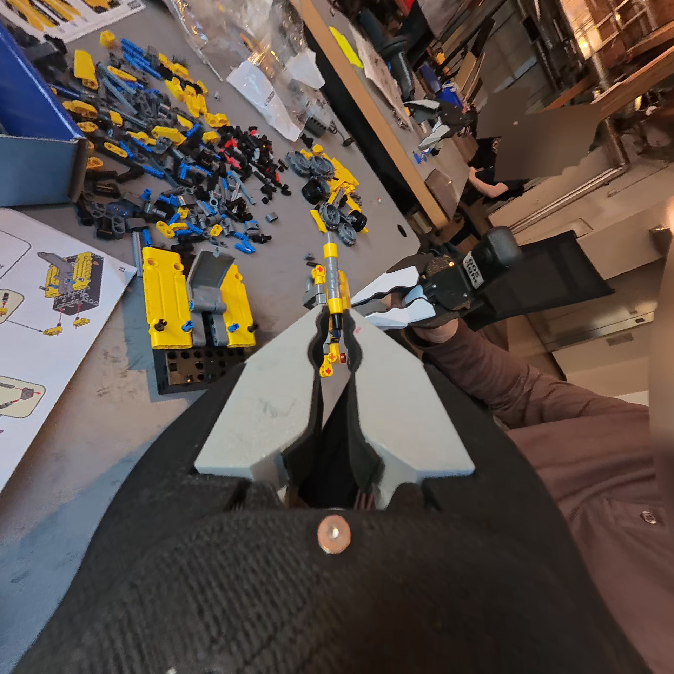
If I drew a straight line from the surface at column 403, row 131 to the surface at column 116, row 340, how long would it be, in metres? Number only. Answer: 0.806
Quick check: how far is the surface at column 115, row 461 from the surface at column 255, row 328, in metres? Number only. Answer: 0.118
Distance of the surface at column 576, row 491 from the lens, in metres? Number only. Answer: 0.312
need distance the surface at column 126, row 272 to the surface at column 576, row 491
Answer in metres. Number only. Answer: 0.482
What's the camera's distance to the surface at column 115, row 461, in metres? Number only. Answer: 0.165
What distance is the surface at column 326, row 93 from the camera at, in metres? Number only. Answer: 0.674
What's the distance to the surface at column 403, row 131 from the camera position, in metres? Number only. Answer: 0.715
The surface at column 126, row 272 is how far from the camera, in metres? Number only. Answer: 0.205
